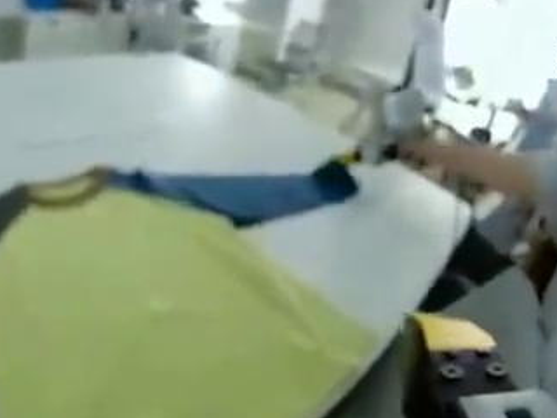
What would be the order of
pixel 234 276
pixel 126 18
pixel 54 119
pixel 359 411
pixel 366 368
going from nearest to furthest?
pixel 359 411 < pixel 366 368 < pixel 234 276 < pixel 54 119 < pixel 126 18

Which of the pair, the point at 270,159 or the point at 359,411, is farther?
the point at 270,159

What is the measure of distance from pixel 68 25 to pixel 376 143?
2294mm

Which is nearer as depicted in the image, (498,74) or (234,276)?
(234,276)

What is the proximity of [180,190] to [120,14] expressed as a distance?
7.711 feet

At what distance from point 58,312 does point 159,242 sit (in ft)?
0.518

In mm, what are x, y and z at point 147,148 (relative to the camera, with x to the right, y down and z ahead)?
(-231, -105, 619)

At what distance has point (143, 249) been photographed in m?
0.409

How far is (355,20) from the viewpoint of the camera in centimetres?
471.3

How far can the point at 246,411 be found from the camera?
0.285 metres

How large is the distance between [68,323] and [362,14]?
5.359 metres

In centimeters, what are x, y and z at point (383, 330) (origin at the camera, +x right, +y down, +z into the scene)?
(13.1, 14.4, 41.7)

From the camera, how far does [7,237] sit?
1.118ft

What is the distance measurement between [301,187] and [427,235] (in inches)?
9.80

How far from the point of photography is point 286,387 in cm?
31.6

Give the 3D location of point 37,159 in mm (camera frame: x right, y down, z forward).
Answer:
(-375, -72, 489)

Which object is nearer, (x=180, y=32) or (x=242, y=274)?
(x=242, y=274)

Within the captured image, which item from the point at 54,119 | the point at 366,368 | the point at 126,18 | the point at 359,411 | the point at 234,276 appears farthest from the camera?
the point at 126,18

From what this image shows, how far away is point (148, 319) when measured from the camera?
333mm

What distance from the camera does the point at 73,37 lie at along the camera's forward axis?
79.14 inches

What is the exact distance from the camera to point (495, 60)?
11.297 ft

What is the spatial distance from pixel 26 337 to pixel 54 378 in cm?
5.1

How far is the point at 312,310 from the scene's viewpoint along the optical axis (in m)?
0.409
